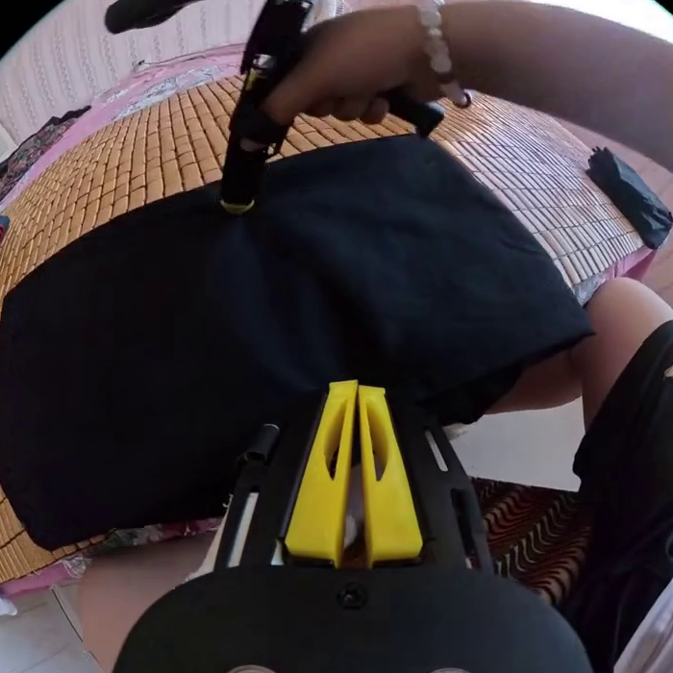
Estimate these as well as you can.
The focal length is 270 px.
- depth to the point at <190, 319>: 18.5 centimeters
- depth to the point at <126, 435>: 15.0 centimeters
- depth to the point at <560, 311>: 19.5 centimeters
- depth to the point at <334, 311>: 19.2 centimeters
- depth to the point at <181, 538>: 15.8 centimeters
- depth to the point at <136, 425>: 15.4 centimeters
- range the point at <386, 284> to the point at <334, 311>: 4.6 centimeters
